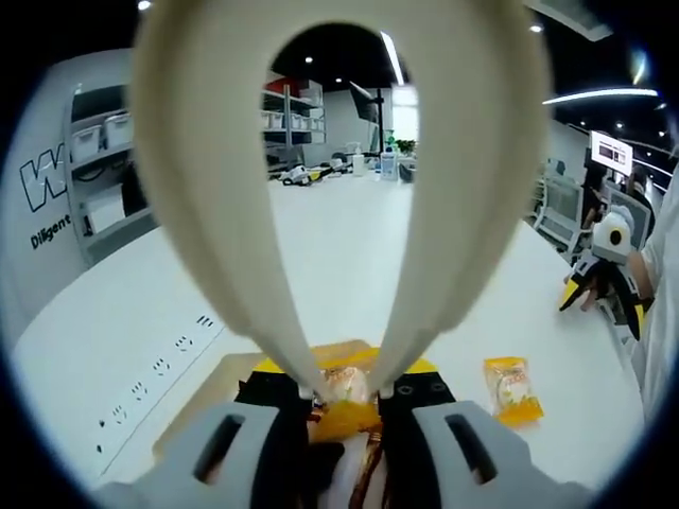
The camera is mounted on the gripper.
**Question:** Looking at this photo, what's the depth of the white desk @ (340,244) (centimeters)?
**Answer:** About 40.3 cm

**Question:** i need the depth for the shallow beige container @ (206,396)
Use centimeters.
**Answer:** About 11.4 cm

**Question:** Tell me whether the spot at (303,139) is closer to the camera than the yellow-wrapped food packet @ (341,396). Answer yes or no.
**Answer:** No

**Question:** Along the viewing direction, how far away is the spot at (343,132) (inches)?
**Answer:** About 153.9 in

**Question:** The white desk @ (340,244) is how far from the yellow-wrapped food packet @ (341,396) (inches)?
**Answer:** About 12.1 in

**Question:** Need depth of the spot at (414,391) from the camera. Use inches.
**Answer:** About 2.6 in

